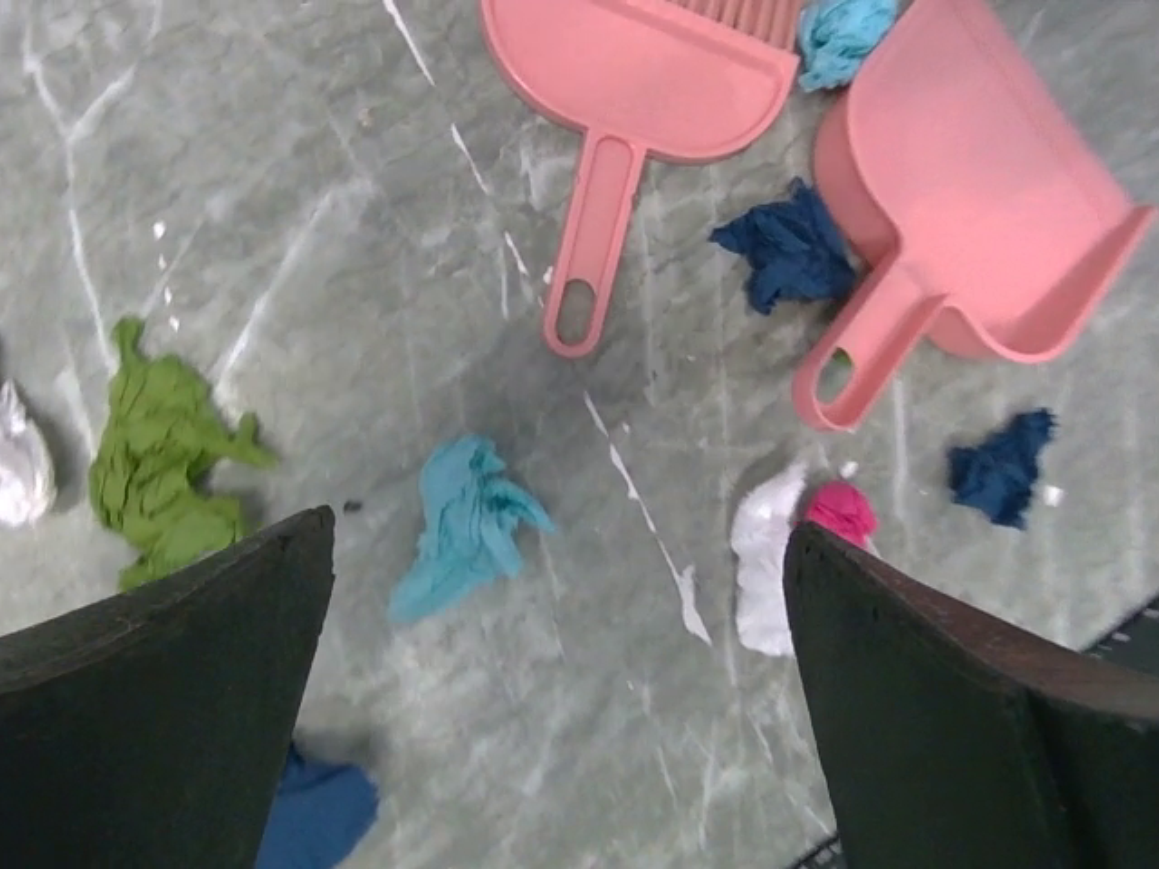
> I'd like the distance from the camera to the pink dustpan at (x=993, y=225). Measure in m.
0.330
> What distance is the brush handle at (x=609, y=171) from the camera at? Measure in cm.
28.0
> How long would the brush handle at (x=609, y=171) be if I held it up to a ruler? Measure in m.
0.081
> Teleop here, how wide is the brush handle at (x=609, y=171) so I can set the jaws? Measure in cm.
2.1
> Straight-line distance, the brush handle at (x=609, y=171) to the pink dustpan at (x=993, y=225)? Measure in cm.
17.2
